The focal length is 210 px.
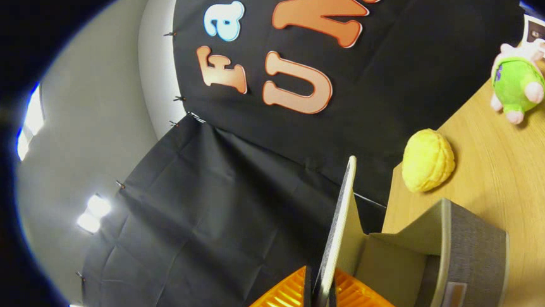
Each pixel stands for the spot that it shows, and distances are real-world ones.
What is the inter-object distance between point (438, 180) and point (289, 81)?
675 millimetres

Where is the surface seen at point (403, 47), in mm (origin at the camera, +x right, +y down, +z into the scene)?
(356, -389, 457)

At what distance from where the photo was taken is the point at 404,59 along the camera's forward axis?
483mm

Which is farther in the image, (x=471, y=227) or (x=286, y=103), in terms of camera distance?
(x=286, y=103)

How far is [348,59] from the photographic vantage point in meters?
0.598

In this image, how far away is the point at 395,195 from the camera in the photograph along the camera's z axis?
65.2 cm

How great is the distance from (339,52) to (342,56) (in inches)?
0.74

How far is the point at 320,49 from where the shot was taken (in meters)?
0.622

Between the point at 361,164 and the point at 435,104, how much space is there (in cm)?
49.8

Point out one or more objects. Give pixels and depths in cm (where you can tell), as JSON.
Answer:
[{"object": "green plush toy", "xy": [516, 82]}, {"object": "storage box lid", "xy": [340, 230]}, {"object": "yellow plush", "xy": [428, 159], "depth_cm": 36.6}, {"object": "wooden table", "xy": [540, 184]}]

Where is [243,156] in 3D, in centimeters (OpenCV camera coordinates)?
(-16.5, 1.3, 117.9)

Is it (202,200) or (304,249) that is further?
(202,200)

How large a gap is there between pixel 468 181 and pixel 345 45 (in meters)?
0.578

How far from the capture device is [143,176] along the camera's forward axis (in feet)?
3.493

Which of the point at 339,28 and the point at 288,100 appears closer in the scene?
the point at 339,28

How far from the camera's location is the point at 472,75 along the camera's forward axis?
35.6cm

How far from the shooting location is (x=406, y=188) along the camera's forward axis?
593 millimetres

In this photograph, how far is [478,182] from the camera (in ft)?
0.844
